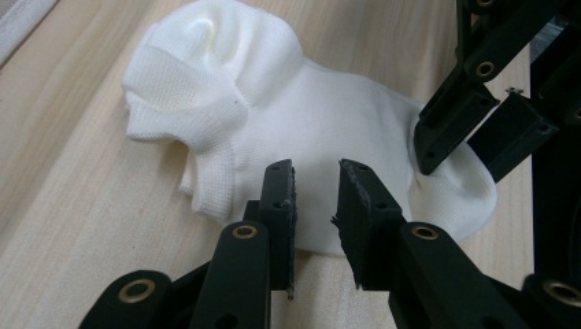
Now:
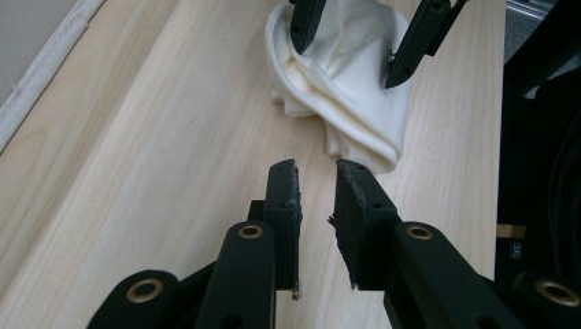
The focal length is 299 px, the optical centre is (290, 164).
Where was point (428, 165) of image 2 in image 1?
hidden
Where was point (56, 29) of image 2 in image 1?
out of view
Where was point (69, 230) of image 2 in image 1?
out of view
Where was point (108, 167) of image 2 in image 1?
[13, 285]
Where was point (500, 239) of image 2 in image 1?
hidden
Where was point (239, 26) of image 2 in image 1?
hidden
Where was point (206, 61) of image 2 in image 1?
hidden
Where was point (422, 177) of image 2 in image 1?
hidden
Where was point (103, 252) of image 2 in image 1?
out of view
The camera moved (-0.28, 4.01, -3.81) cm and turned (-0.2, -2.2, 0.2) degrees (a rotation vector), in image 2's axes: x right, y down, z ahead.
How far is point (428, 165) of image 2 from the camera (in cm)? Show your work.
In image 1: hidden, so can't triangulate
Depth: about 16.5 cm
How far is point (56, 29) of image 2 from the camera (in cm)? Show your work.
In image 1: out of view, so can't triangulate
Depth: about 15.2 cm
